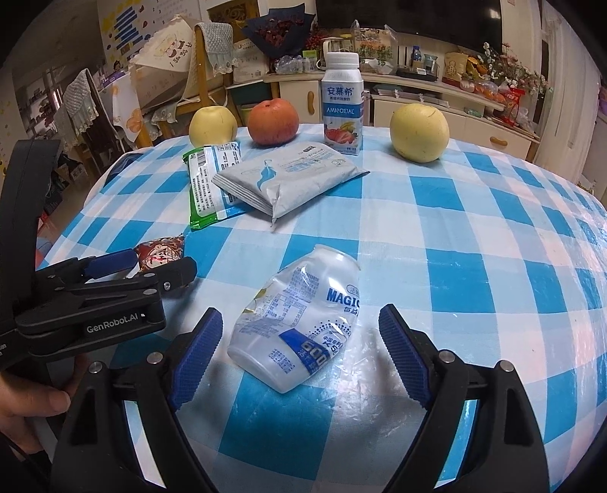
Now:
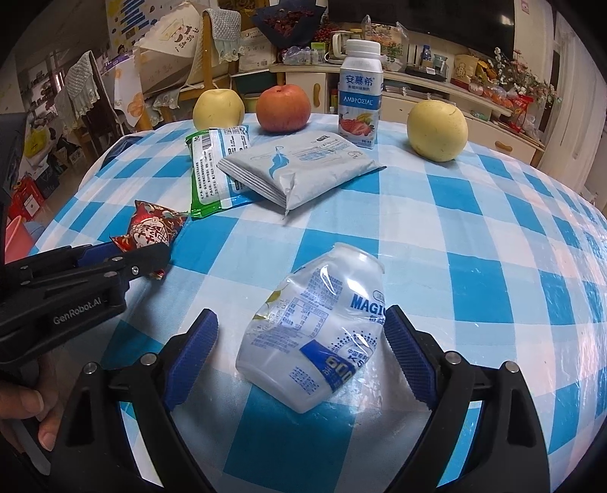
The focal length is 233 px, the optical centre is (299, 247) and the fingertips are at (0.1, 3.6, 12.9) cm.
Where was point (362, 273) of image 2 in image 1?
[337, 271]
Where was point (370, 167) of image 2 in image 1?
[353, 174]
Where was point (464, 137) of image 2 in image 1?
[446, 137]
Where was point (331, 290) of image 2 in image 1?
[310, 286]
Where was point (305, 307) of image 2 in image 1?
[286, 301]
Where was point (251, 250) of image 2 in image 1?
[244, 256]
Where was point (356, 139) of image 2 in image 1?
[341, 147]
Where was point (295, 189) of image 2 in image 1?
[280, 199]
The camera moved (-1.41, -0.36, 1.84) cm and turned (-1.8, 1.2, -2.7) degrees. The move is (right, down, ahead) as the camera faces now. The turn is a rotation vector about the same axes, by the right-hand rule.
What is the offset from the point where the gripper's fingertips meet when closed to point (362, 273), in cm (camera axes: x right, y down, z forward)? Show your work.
In image 1: (337, 271)
Lens distortion: small
Without the rotation = (337, 271) rotated by (1.8, -1.2, 2.7) degrees = (331, 265)
Parallax in x = 331 - 362 = -31 px
Pixels from centre = 331 - 299 = 32 px
Depth = (focal length × move right - pixels from centre × move ahead) / parallax = (233 × (-1.41) - 32 × 1.84) / (-31) = (-328.53 - 58.88) / (-31) = -387.41 / (-31) = 12.5 cm
Right of the camera ≈ 3.5 cm
Down from the camera ≈ 1.5 cm
Offset = (right, down, depth) - fingertips = (3.5, 1.5, 12.5) - (0.1, 3.6, 12.9) = (3.4, -2.1, -0.4) cm
Between the fingers? no
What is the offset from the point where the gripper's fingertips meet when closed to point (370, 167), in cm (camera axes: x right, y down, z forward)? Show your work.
In image 1: (353, 174)
Lens distortion: too large to triangulate
Depth by eye ≈ 21.2 cm
Right of the camera ≈ 6.9 cm
Down from the camera ≈ -7.8 cm
Offset = (right, down, depth) - fingertips = (6.9, -7.8, 21.2) - (0.1, 3.6, 12.9) = (6.8, -11.4, 8.3) cm
Between the fingers? no
